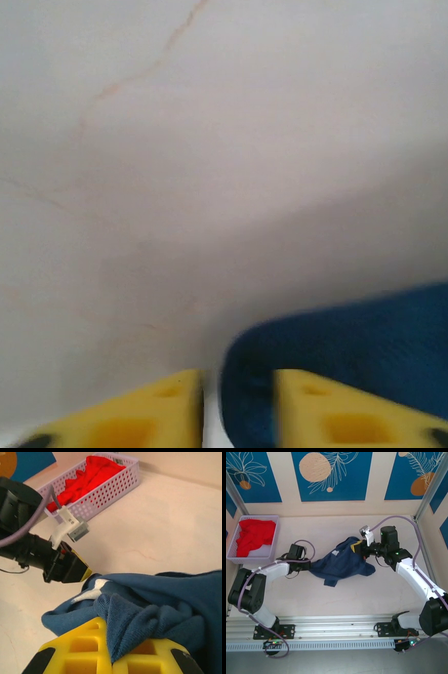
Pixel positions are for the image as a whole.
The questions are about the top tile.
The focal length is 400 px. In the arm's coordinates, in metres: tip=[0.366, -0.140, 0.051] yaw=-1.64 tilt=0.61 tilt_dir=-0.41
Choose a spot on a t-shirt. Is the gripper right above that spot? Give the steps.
T-shirt: pixel (418, 332)
Where the gripper would land: (221, 369)
Gap right in the image ~ 0.064 m
Gap up in the image ~ 0.008 m
Image right, in the arm's axes = (cos(yaw), sin(yaw)) = (cos(-1.64), sin(-1.64)) = (-0.069, -0.998)
Image up, in the arm's axes = (-sin(yaw), cos(yaw)) = (0.998, -0.069)
Move = gap right * image right + gap up * image up = 0.064 * (-0.069, -0.998) + 0.008 * (0.998, -0.069) = (0.004, -0.064) m
Target = tip + move = (0.366, -0.140) + (0.004, -0.064) = (0.370, -0.204) m
Length of the move = sqrt(0.004**2 + (-0.064)**2) = 0.064 m
Lined up (within 0.02 m)? 0.064 >= 0.02, so no
